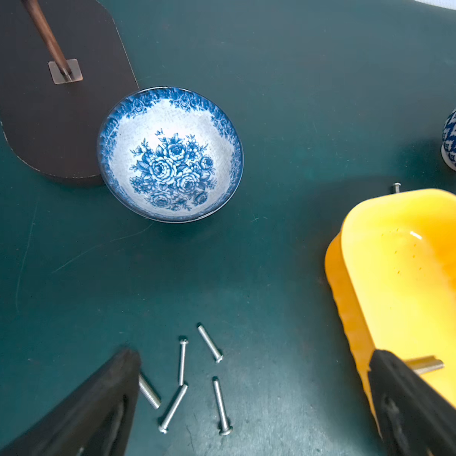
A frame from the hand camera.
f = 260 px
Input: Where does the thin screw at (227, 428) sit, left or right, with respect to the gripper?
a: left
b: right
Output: a
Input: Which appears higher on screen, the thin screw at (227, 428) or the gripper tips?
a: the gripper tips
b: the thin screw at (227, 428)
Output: a
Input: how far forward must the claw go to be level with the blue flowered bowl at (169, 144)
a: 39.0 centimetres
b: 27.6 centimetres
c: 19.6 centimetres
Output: c
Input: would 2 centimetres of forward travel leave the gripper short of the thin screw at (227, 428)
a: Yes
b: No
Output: a
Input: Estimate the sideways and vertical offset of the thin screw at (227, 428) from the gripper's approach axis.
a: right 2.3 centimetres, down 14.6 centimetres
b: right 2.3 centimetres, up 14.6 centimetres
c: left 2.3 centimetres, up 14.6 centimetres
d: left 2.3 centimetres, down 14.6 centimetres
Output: d
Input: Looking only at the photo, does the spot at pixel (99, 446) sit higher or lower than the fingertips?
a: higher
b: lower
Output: b
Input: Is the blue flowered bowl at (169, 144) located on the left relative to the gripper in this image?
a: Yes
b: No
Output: a
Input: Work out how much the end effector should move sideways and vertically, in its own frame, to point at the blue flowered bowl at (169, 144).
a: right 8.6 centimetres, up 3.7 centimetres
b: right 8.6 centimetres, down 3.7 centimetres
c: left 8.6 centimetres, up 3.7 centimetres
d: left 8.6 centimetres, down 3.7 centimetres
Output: c
